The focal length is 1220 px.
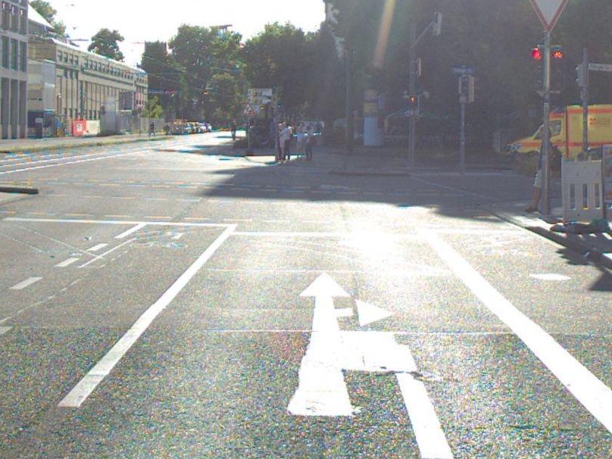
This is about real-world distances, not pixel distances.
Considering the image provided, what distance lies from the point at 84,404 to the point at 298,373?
1558 mm

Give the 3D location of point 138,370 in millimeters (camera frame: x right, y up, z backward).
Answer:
(-1060, -844, -7893)

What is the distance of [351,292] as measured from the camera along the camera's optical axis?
1192 cm

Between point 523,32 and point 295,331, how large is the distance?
166 feet

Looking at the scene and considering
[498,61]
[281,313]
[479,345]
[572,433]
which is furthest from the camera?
[498,61]

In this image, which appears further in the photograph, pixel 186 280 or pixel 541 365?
pixel 186 280

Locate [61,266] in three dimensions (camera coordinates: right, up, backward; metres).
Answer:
(-2.67, -0.38, -13.56)

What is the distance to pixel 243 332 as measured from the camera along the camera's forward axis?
372 inches

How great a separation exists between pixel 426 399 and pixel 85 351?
8.58 ft

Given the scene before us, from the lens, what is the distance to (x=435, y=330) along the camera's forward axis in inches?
386

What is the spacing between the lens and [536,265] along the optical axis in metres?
14.9

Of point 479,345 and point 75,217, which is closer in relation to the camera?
point 479,345

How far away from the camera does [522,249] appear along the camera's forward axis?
16989 mm

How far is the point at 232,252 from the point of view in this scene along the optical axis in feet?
51.7

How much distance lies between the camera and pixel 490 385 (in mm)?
7587

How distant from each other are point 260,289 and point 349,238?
5.85 meters

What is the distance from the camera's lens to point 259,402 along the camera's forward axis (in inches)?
273

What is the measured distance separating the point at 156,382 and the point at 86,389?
1.51 feet

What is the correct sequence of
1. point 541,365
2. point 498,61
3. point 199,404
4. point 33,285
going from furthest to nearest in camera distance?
point 498,61 > point 33,285 > point 541,365 > point 199,404

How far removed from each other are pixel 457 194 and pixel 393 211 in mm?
7166

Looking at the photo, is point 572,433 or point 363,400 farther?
point 363,400

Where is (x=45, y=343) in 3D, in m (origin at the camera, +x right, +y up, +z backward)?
(-1.84, -0.76, -8.81)

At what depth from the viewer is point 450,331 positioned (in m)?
9.67
